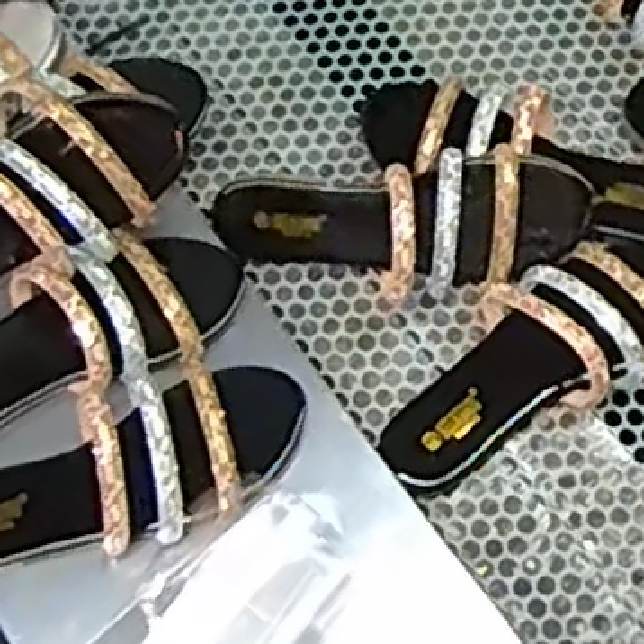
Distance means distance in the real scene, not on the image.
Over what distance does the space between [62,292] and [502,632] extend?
1.105 feet

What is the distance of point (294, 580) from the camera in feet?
2.31

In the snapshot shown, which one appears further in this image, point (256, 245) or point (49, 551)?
point (256, 245)

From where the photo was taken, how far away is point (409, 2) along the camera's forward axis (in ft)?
2.98

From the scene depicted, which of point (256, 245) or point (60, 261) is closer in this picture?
point (60, 261)

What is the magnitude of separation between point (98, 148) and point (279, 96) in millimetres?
191

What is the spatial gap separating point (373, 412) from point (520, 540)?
0.13 metres

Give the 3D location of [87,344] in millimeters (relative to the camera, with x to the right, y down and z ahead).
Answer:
(-141, 14, 729)

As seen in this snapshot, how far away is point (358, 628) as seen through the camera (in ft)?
2.26

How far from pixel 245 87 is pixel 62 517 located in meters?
0.35

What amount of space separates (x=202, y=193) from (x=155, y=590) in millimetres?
288

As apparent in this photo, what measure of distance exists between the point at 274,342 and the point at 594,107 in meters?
0.29

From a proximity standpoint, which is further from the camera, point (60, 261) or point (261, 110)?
point (261, 110)

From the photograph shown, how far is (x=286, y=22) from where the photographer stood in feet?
2.96

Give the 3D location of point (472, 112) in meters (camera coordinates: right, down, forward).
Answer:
(0.102, -0.141, 0.804)

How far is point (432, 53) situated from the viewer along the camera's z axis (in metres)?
0.89

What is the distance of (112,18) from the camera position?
91.9 centimetres

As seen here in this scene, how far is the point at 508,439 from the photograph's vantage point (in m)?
0.77

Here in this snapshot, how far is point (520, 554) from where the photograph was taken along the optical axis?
2.450 ft

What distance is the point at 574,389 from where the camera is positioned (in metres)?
0.77

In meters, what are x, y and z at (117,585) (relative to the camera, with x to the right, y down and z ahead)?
(-0.121, 0.157, 0.722)
